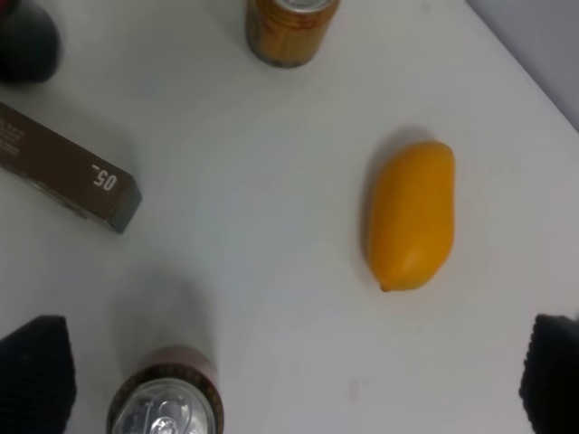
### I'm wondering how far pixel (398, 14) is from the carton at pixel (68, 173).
30.6 cm

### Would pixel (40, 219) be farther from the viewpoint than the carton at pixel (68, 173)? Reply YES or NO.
YES

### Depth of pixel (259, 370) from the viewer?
41.8 cm

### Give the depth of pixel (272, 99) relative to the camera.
45.1 cm

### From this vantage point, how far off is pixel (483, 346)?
45.3 cm

